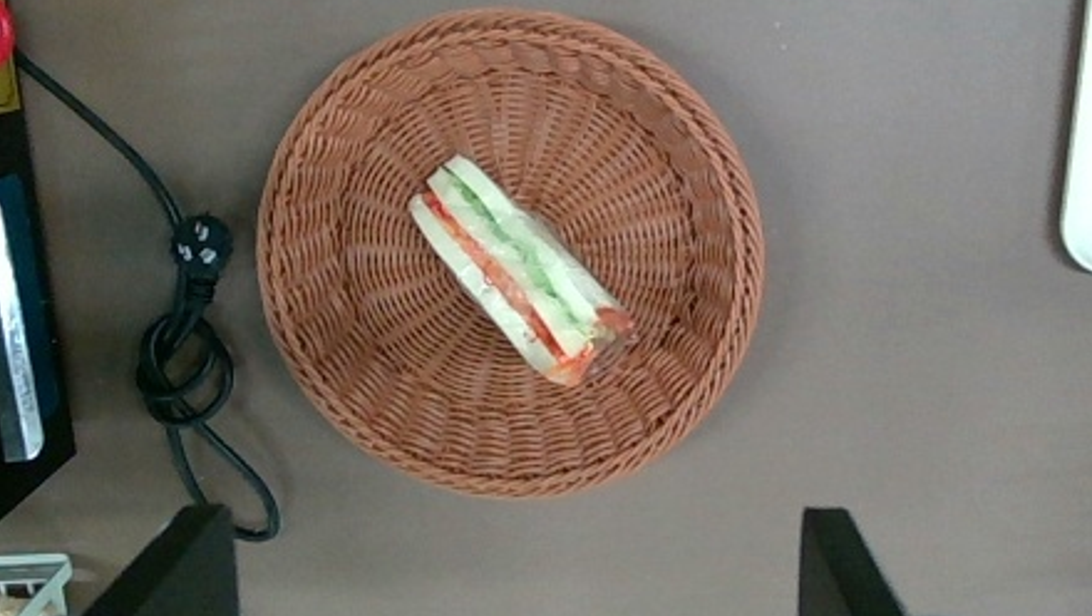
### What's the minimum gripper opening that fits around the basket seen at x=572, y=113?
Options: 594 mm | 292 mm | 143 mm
292 mm

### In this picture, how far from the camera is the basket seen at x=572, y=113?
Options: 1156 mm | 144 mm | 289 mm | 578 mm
578 mm

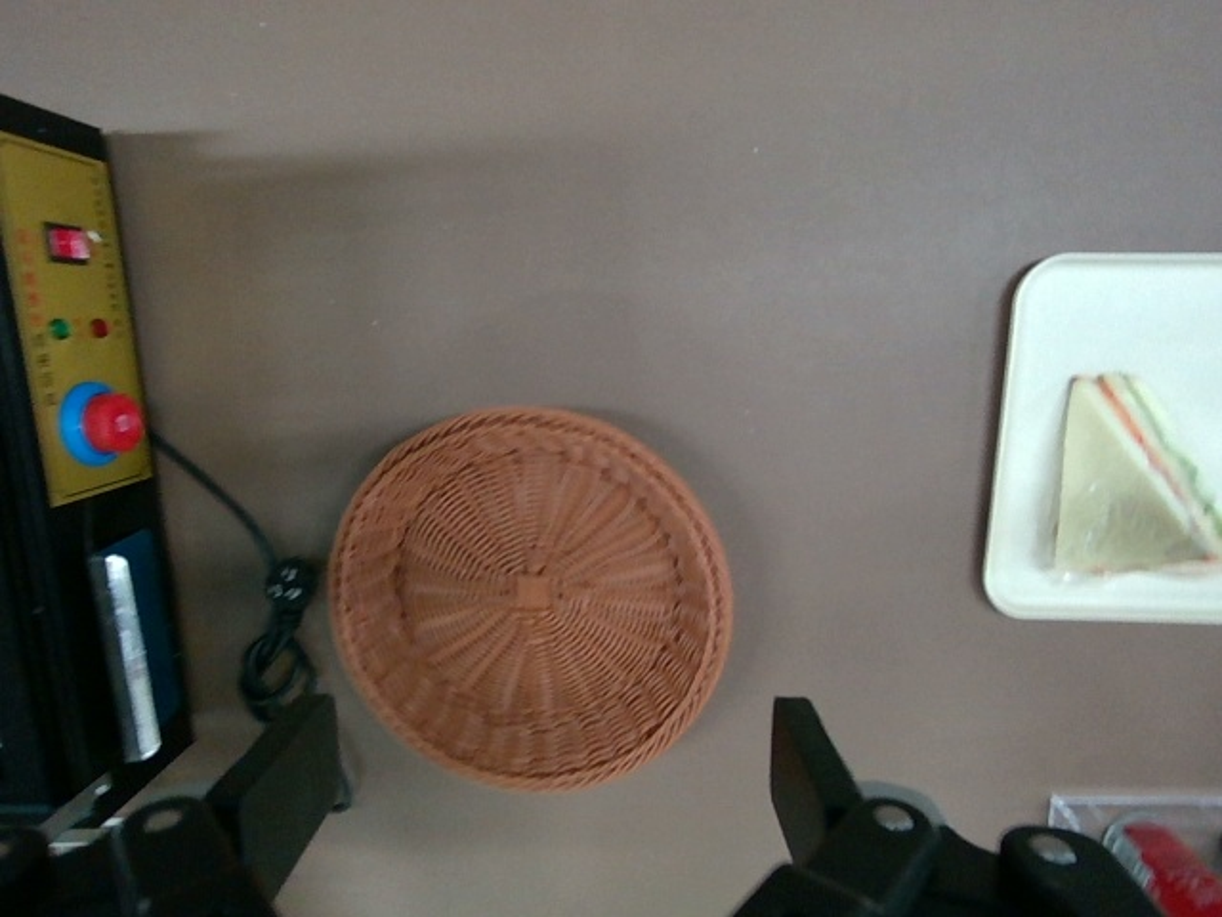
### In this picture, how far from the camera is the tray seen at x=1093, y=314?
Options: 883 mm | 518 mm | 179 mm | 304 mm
518 mm

